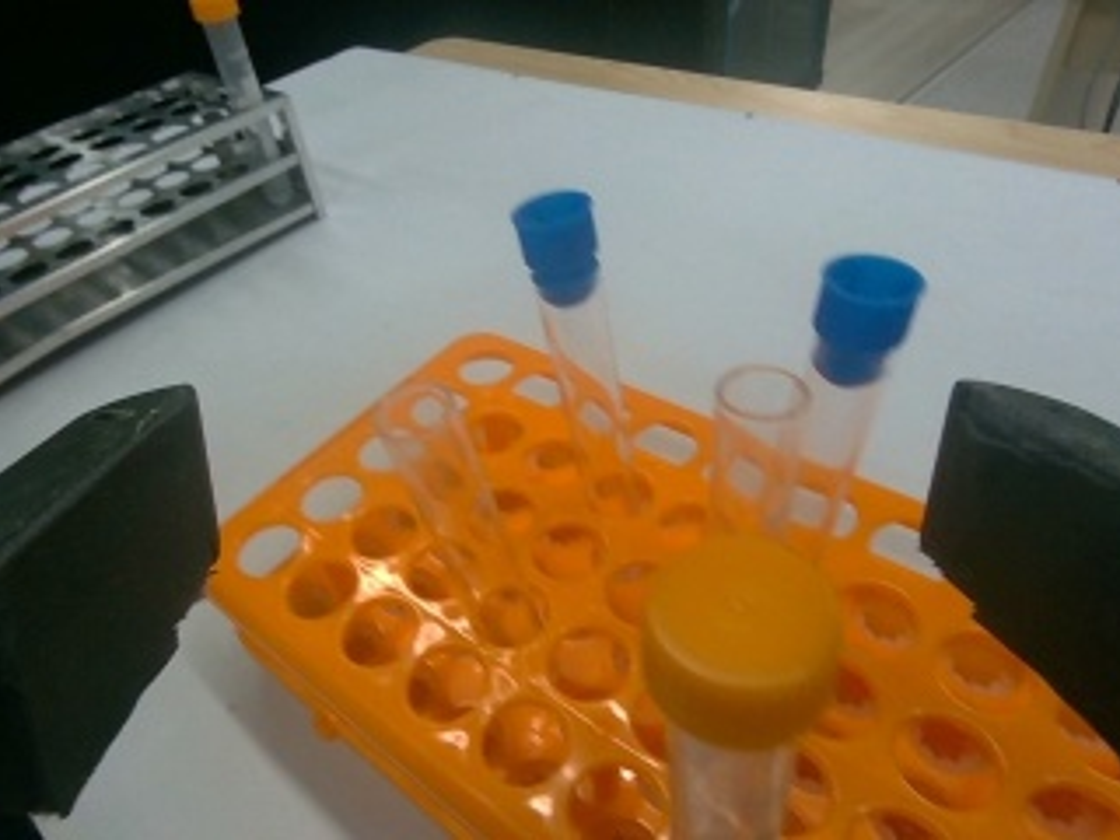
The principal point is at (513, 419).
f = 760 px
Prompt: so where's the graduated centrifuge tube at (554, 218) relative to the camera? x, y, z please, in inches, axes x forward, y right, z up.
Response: (6.0, 0.3, 1.6)

